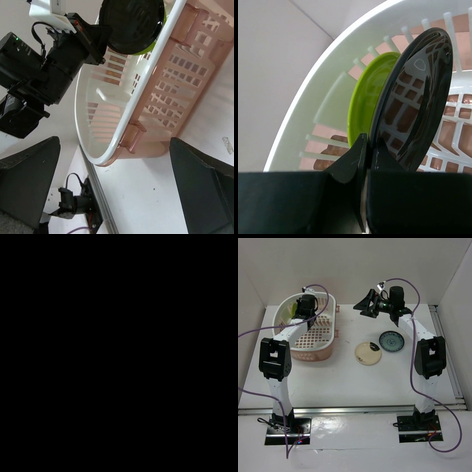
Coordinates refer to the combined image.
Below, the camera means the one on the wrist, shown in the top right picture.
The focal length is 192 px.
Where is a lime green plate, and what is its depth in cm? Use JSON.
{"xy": [366, 97], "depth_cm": 19.5}
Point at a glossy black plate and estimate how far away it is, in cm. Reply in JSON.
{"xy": [419, 97], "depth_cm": 16.8}
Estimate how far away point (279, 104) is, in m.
0.392
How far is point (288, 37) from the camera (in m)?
0.384
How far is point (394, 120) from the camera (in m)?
0.147
